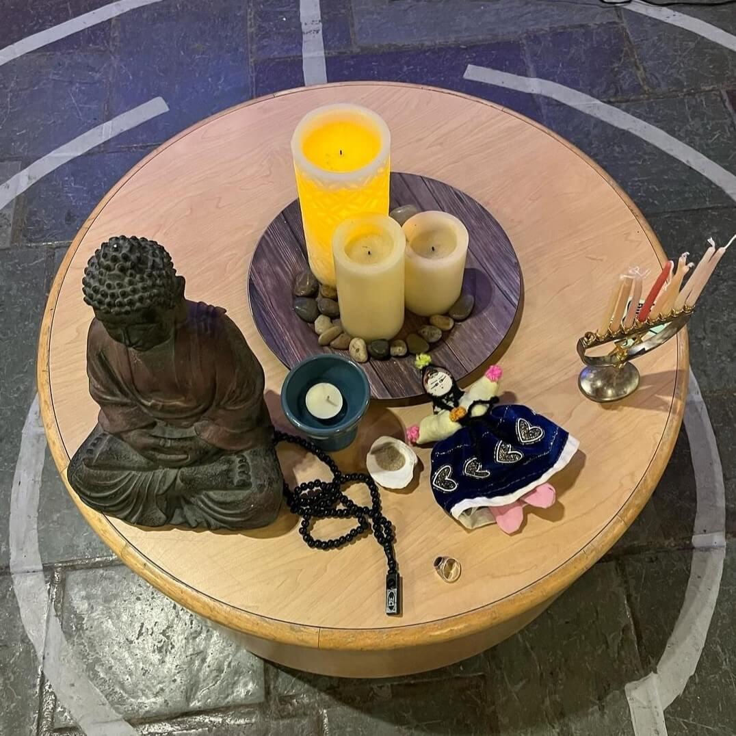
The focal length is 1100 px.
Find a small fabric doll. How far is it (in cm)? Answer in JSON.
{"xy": [487, 449], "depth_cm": 118.3}
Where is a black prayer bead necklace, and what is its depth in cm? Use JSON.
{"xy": [341, 507], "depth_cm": 122.4}
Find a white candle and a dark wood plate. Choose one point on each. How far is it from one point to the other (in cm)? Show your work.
White candle: pixel (369, 275), depth ≈ 117.5 cm
Dark wood plate: pixel (453, 347), depth ≈ 128.2 cm
Gap across the image ≈ 12.3 cm
Depth gap = 128.2 - 117.5 = 10.7 cm
Straight-line distance = √(gap across the image² + depth gap²) = √(12.3² + 10.7²) = 16.3 cm
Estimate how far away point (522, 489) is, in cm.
117.0
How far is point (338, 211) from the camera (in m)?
1.213
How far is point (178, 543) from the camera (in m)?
1.206
